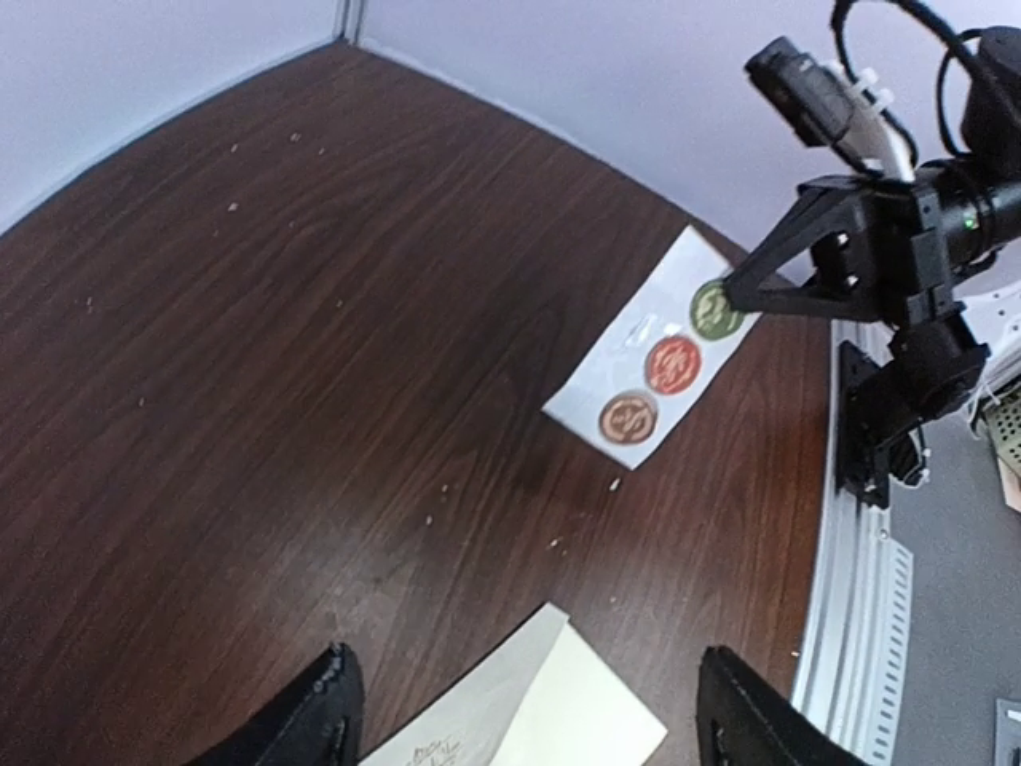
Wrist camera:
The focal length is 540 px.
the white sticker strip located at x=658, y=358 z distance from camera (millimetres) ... 256
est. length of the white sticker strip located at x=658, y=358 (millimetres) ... 113
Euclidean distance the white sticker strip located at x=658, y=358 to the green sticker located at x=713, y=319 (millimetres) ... 34
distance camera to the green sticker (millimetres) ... 250
